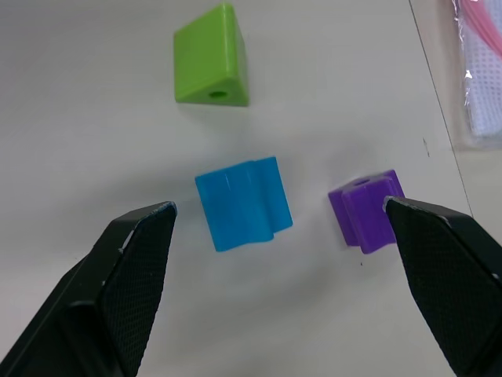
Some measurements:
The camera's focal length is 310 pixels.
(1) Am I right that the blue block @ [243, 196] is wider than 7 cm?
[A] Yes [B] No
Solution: B
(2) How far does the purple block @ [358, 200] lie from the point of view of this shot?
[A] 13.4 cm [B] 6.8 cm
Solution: A
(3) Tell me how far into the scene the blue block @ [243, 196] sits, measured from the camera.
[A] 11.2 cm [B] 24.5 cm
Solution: A
